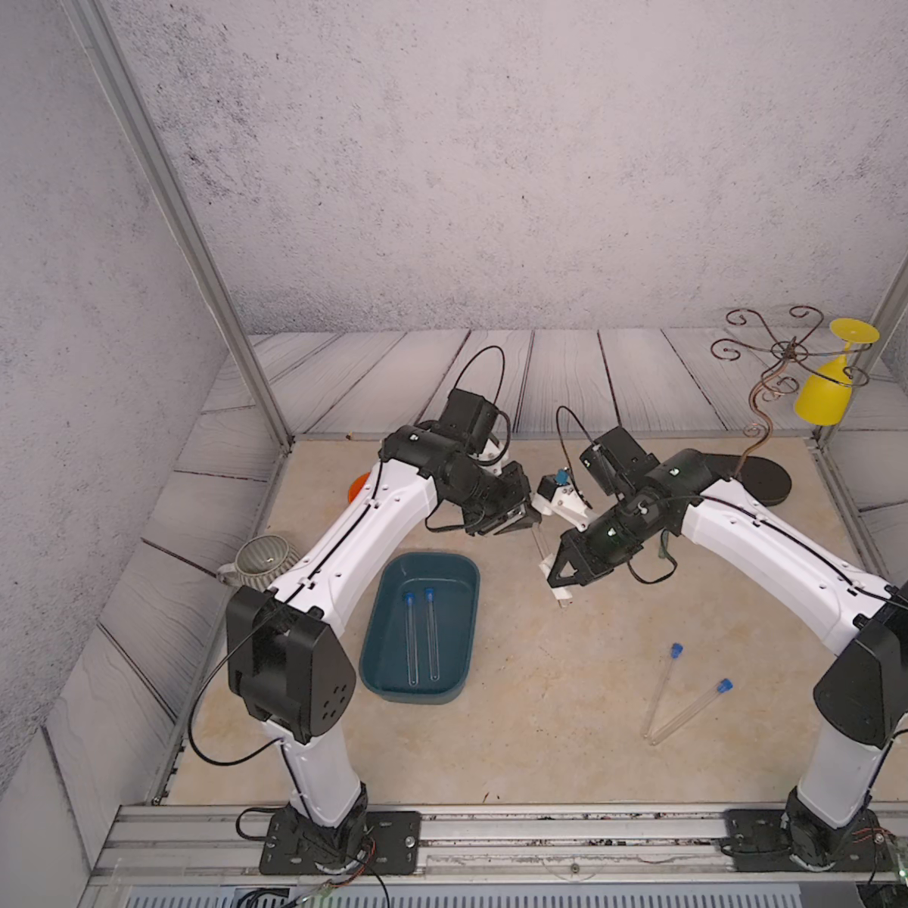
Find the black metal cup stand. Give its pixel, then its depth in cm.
(787, 360), 92.3 cm
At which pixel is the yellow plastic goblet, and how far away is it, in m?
(822, 398), 0.992 m
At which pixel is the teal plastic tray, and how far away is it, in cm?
(421, 631), 93.7 cm
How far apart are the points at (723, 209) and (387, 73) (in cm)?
53.7
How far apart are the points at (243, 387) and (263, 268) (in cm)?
25.6
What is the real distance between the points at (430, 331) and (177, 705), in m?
0.760
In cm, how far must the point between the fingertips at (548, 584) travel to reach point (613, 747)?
27.2
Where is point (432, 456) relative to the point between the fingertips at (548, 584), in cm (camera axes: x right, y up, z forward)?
-12.8, 16.5, -18.1
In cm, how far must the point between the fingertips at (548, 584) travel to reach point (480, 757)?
27.8
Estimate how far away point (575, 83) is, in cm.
78.5
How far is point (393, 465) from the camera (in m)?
0.578
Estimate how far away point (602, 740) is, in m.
0.834
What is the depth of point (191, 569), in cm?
93.9
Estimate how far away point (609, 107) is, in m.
0.807
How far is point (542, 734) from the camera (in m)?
0.839
